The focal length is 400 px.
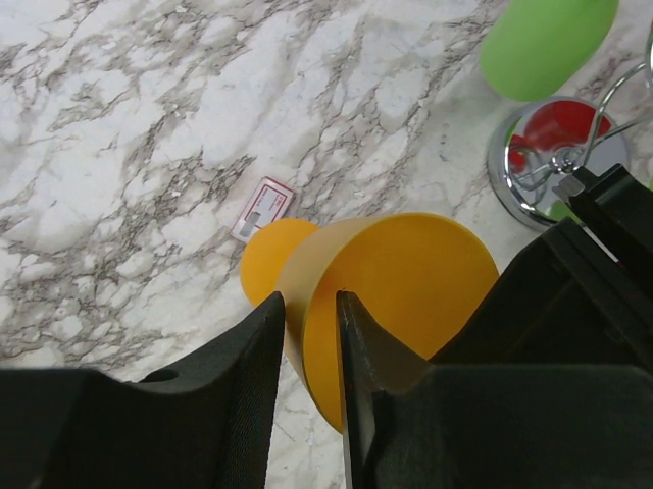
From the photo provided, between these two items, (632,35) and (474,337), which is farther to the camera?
(632,35)

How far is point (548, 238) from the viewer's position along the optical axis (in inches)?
4.91

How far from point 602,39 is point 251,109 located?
31.4cm

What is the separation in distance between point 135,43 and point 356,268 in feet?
1.342

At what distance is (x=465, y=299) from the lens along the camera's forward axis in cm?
16.5

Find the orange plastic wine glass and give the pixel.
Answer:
(408,276)

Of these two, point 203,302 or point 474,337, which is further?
point 203,302

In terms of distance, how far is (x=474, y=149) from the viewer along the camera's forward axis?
0.429 meters

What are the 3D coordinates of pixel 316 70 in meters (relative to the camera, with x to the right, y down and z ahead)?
(-0.015, -0.194, 0.431)

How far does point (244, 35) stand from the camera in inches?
16.98

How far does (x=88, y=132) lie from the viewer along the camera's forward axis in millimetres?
418

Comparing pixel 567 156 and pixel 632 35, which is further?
pixel 632 35

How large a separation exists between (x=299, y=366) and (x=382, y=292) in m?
0.057

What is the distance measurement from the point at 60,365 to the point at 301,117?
0.355 m

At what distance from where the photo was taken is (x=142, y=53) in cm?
42.7

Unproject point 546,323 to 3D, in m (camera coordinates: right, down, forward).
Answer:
(0.067, 0.023, 0.123)

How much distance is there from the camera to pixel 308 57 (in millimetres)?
431

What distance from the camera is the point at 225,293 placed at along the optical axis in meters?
0.410
